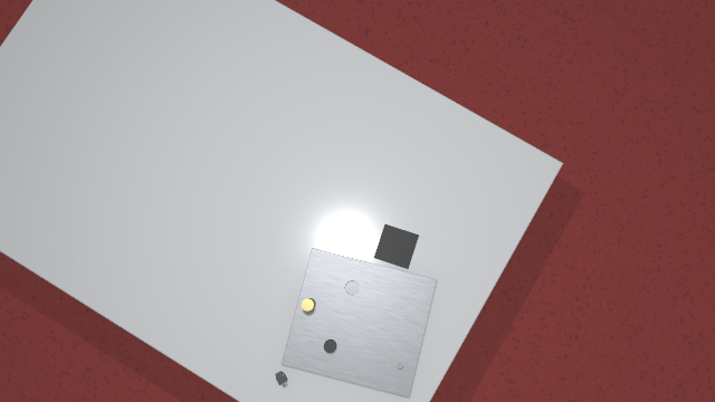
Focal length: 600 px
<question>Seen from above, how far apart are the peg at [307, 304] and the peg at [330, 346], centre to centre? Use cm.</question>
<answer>7</answer>
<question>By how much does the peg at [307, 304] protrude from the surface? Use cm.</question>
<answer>4</answer>
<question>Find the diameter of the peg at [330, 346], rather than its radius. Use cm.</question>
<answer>2</answer>
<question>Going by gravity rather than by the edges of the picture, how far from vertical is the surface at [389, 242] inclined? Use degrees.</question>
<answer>90</answer>
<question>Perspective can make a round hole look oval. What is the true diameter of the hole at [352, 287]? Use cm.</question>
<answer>2</answer>
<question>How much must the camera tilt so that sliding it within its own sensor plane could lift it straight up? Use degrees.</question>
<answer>82</answer>
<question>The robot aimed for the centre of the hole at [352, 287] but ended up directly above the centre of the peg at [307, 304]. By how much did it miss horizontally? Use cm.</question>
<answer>7</answer>
